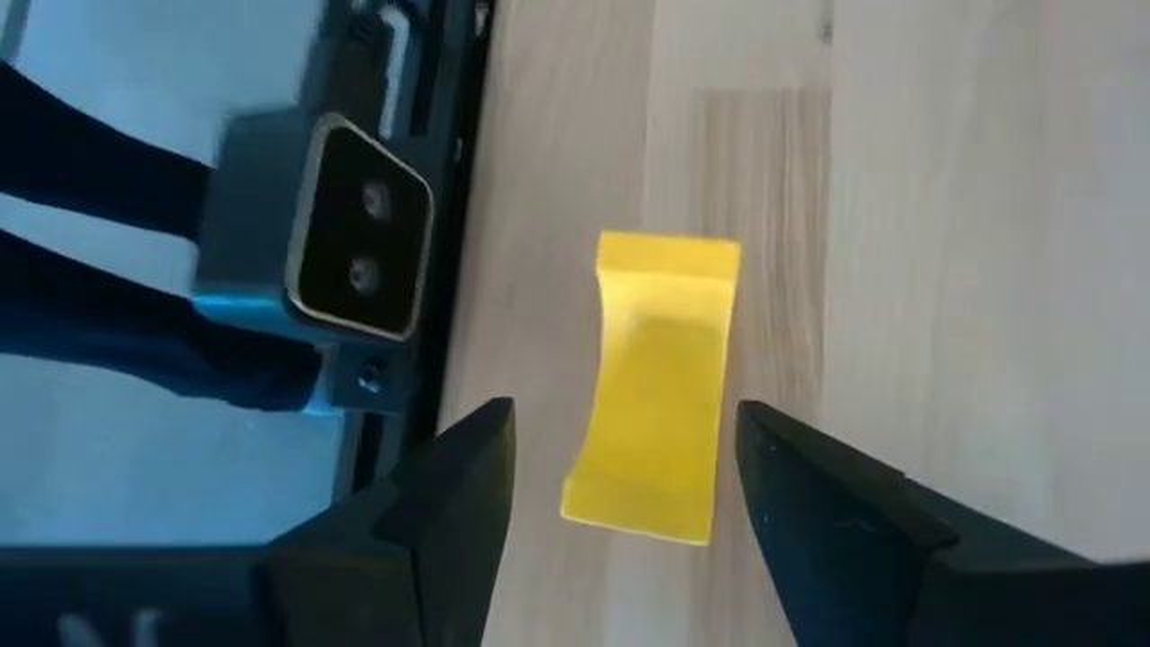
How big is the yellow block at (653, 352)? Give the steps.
Actual size ≈ 5.8 cm
Edge pixels: (635, 530), (665, 237)
Size in pixels = √((665 − 635)² + (530 − 237)²) = 295 px
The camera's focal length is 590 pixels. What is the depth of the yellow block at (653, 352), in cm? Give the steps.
Depth = focal length × actual size ÷ size in pixels = 590 × 5.8 ÷ 295 = 11.6 cm
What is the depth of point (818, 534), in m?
0.078
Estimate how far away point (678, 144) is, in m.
0.151
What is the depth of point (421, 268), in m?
0.145
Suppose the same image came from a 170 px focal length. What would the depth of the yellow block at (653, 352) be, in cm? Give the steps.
Depth = focal length × actual size ÷ size in pixels = 170 × 5.8 ÷ 295 = 3.3 cm
